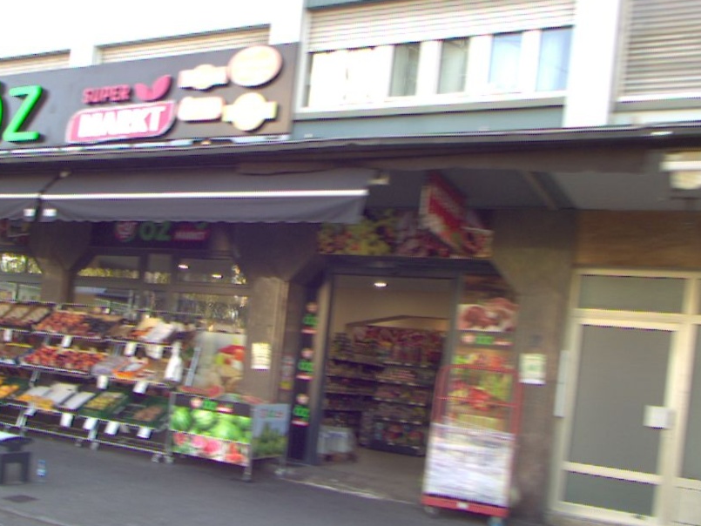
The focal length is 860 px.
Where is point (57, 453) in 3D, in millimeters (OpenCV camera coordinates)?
(-3550, 2197, 9888)

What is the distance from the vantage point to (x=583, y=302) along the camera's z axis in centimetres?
954

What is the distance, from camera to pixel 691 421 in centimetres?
896

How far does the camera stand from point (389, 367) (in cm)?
1492

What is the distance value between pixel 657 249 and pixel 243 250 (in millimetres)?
4750

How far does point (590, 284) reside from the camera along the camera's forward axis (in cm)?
955

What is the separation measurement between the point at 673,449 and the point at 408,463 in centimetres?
462

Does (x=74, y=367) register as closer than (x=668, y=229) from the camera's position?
No

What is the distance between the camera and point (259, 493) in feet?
29.5

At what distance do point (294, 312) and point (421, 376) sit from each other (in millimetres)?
4157

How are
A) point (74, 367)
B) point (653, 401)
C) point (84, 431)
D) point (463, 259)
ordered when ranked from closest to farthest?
point (653, 401) → point (463, 259) → point (74, 367) → point (84, 431)

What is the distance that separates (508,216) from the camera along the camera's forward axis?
31.9ft

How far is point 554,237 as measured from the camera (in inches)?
373

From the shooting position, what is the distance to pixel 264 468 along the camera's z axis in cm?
1036

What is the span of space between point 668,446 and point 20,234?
9187 mm

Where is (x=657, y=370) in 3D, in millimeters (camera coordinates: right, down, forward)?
(3074, 1074, 9181)

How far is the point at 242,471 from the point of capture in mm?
10263

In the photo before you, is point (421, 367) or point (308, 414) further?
point (421, 367)

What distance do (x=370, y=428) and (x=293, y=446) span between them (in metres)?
4.07

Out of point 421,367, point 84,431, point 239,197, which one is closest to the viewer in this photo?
point 239,197

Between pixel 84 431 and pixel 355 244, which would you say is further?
pixel 84 431

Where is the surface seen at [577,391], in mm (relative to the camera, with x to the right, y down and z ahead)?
(2369, 1329, 9427)

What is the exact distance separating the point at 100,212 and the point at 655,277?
19.0 ft
